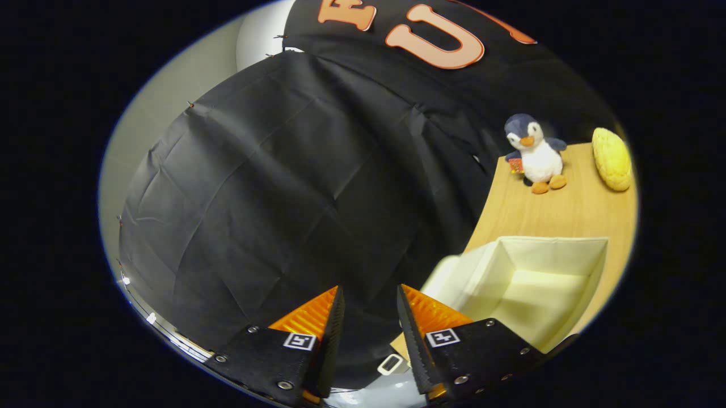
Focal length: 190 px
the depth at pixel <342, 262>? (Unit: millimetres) 694 mm from the camera.
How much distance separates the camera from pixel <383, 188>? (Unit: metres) Roughly 0.775 m from the viewpoint.
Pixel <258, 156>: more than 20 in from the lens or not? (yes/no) yes
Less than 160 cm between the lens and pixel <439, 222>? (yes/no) yes
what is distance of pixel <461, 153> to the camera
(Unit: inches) Looks like 30.4 in.
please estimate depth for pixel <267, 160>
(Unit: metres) About 0.624 m.
